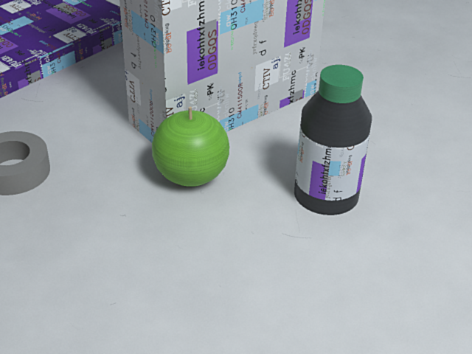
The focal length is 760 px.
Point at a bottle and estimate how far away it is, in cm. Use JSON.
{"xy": [332, 143], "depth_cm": 53.3}
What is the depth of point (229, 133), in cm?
65.4
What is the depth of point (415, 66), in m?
0.751
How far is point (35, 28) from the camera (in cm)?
74.6
